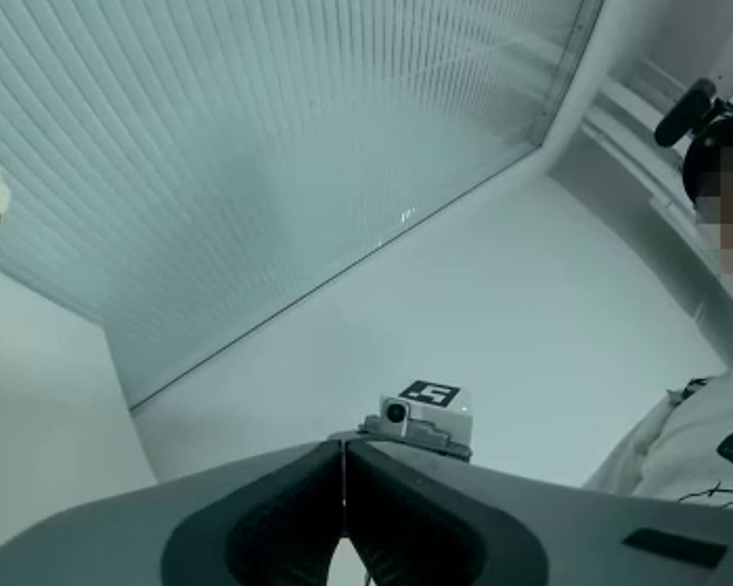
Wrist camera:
The camera depth at the spot at <562, 363> is 45.5 inches.
In camera coordinates, the spot at <223, 235> has a depth of 24.0 inches.
Comparing the spot at <298, 258> with the spot at <470, 216>, the object at greater depth is the spot at <470, 216>.
Of the spot at <600, 153> and the spot at <373, 220>, the lower depth value goes to the spot at <373, 220>.
The real-world distance between the spot at <600, 153> and the spot at <298, 258> is approximately 75.5 inches.
From the lens, the spot at <78, 352> is about 16.0 inches away.
